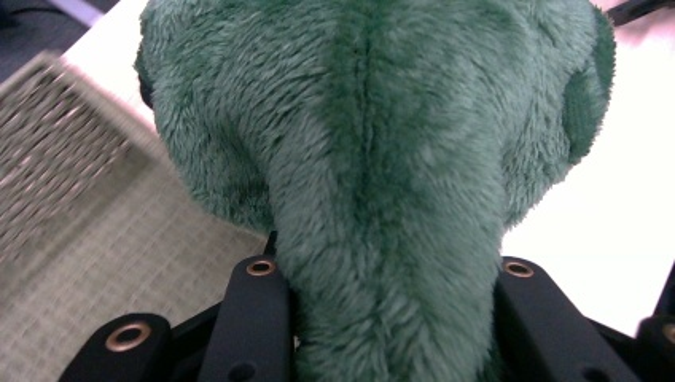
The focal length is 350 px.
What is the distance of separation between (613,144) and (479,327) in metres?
0.347

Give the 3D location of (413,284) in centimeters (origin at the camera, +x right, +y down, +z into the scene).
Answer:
(1.4, 1.7, 6.2)

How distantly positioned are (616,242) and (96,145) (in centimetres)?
45.2

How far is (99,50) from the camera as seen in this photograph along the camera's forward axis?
14.62 inches

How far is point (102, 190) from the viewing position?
1.032 feet

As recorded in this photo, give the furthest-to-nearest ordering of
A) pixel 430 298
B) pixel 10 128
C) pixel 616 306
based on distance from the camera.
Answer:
1. pixel 616 306
2. pixel 10 128
3. pixel 430 298

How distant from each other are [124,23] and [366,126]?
43.3cm

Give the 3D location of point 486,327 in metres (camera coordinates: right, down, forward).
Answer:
(0.028, 0.026, 0.066)

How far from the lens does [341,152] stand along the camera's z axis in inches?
2.64

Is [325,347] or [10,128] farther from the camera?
[10,128]

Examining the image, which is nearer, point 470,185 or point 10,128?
point 470,185

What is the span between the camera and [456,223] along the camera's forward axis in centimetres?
6.5

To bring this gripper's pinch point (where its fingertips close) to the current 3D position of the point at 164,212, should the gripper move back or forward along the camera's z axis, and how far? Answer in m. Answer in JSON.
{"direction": "forward", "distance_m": 0.193}

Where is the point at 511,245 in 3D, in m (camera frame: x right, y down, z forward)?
(0.148, 0.047, 0.293)

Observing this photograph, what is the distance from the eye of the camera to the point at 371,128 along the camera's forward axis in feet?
0.219

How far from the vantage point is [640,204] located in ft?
0.981

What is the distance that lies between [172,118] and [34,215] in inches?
11.99

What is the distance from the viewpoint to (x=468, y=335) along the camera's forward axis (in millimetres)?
63

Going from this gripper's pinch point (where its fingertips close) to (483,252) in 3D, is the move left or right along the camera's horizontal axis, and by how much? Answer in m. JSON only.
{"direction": "right", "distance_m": 0.019}

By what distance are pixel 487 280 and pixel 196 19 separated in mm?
88

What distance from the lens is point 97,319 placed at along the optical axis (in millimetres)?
283

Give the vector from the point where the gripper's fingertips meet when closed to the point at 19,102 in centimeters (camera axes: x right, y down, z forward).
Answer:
(-22.2, -6.7, 11.6)

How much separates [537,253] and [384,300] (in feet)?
0.920

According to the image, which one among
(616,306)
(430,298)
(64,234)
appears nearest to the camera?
(430,298)

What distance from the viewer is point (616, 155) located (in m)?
0.313

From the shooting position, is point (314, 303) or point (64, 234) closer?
point (314, 303)

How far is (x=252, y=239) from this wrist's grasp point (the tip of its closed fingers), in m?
0.204
